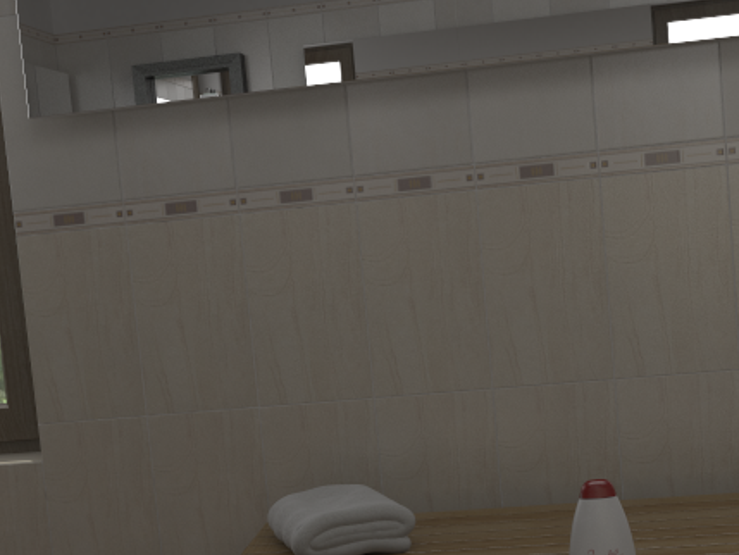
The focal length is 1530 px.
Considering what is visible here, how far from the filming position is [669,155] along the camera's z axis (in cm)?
383

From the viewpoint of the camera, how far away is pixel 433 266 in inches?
154

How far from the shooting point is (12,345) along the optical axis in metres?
4.19

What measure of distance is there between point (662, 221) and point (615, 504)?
1045mm

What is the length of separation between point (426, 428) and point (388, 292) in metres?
0.36

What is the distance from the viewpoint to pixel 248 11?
3.83 metres

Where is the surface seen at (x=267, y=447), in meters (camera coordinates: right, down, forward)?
(-0.27, 0.44, 3.97)

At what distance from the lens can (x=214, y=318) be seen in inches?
156

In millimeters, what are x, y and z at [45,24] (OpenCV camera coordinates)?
(-822, -639, 3886)

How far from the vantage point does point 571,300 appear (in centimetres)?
387

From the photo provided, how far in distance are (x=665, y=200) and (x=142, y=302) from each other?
1.35 metres

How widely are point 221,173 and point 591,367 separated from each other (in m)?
1.06

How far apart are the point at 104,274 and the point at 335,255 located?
613 millimetres

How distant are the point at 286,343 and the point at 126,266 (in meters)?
0.47

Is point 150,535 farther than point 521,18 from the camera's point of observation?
Yes

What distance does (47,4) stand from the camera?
3.88 metres

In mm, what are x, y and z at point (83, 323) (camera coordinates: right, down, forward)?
(-756, 120, 4002)

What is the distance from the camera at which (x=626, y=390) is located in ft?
12.7

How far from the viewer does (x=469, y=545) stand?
11.1 ft
